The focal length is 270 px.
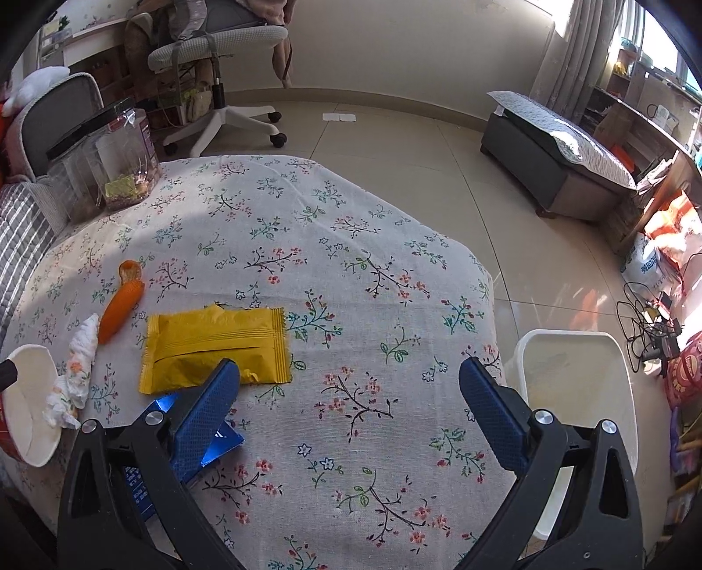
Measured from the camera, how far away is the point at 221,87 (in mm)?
775

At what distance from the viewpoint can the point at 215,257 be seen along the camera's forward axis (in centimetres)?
25.0

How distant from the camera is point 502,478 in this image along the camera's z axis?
5.41 inches

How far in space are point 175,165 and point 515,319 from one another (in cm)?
77.6

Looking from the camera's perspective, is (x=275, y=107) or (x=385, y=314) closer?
(x=385, y=314)

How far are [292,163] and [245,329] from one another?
0.909ft

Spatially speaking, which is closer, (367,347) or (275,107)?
(367,347)

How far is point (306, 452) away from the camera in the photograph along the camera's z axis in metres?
0.154

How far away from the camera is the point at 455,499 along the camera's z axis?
0.133 m

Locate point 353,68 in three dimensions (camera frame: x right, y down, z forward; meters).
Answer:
(0.015, -1.263, 1.195)

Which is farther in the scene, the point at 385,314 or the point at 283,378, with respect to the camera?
the point at 385,314

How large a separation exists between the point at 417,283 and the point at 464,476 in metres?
0.171

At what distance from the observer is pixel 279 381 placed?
0.181 m

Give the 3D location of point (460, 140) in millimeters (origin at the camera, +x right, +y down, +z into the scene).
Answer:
(576, -770, 1191)

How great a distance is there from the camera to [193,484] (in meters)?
0.129

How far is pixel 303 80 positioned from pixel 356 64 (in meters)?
0.337

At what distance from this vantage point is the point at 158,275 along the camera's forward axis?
0.231 metres

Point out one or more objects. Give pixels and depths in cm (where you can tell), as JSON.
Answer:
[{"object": "office chair", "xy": [220, 66]}, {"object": "white bin", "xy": [578, 386]}, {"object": "yellow wrapper", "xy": [215, 347], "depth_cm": 17.7}, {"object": "peel", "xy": [121, 307], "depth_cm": 18.7}]
